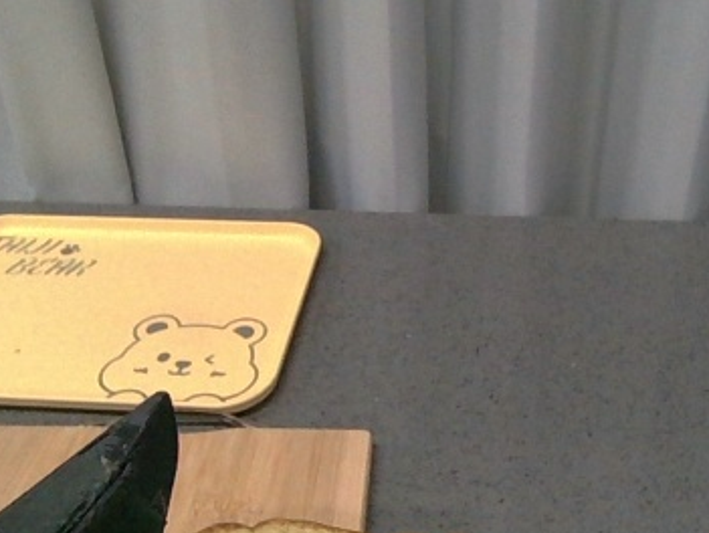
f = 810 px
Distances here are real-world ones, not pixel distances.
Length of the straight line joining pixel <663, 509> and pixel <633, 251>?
about 27.9cm
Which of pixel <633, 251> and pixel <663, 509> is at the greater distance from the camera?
pixel <633, 251>
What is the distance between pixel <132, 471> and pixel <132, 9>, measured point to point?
about 64.4cm
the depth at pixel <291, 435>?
about 47.4cm
